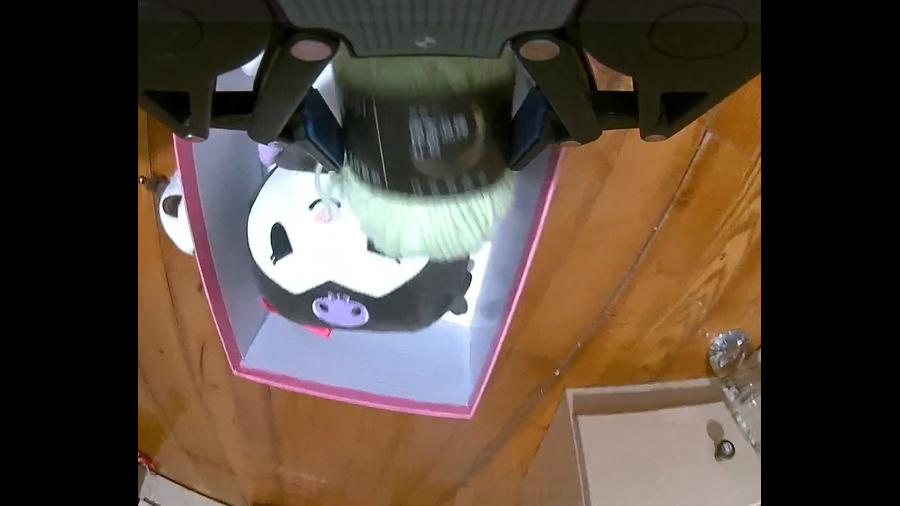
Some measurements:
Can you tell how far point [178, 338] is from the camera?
Around 42.7 cm.

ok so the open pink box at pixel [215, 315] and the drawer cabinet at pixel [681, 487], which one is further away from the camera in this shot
The drawer cabinet.

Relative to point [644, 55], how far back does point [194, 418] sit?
Around 50.5 cm.

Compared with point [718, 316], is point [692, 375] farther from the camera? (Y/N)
Y.

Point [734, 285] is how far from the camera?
Around 34.4 cm.

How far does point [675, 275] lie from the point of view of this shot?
Around 33.8 cm.

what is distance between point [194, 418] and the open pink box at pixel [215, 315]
Around 52.1 cm.

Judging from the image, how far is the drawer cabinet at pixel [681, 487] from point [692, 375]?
Around 18.1 cm.

